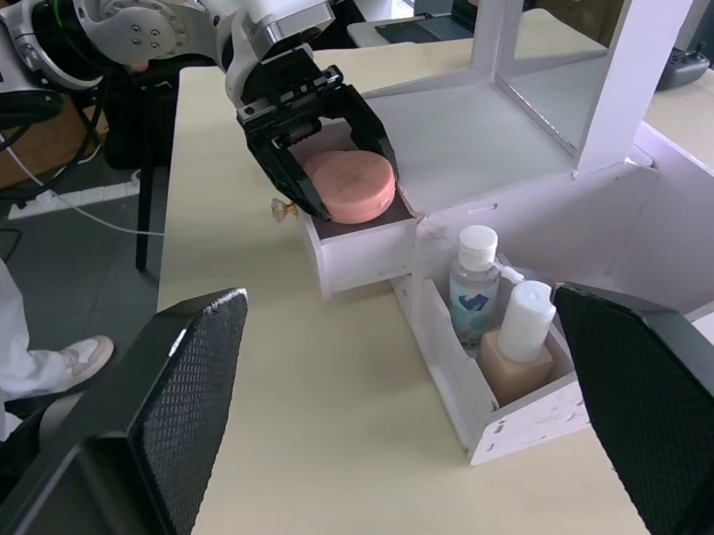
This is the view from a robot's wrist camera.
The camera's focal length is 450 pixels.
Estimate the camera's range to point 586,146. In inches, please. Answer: 10.7 inches
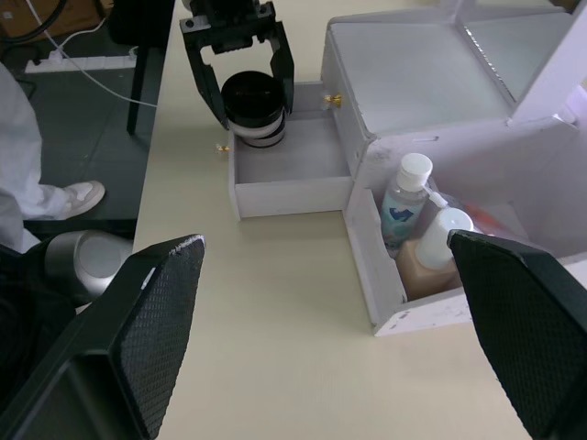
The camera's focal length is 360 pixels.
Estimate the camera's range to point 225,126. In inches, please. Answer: 13.1 inches
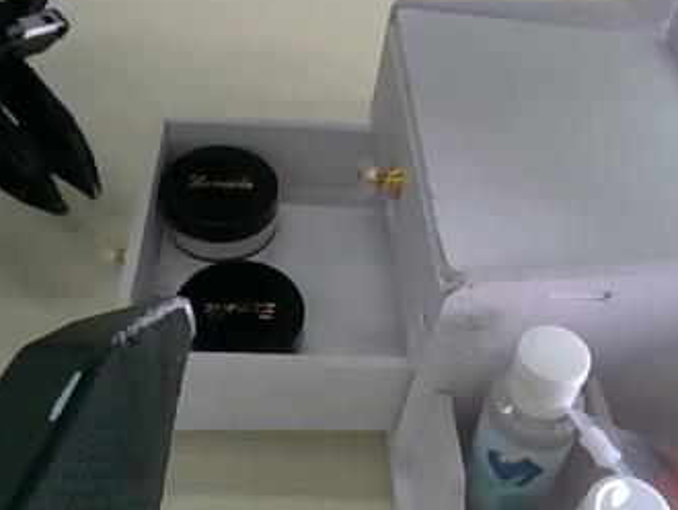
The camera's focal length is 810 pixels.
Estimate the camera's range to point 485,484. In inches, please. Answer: 10.6 inches
